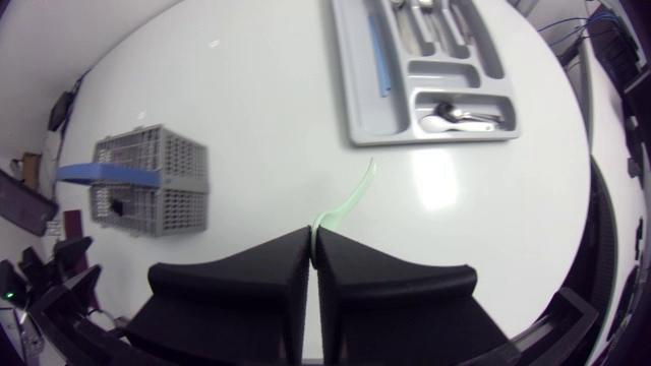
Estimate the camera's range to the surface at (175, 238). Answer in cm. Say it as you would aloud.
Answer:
Thirty-five centimetres.
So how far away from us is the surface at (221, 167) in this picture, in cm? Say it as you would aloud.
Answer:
Thirty-five centimetres.
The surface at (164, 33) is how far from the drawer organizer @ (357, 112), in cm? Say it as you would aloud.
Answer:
Fifty-seven centimetres.
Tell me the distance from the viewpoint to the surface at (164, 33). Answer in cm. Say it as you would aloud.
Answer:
Forty-four centimetres.
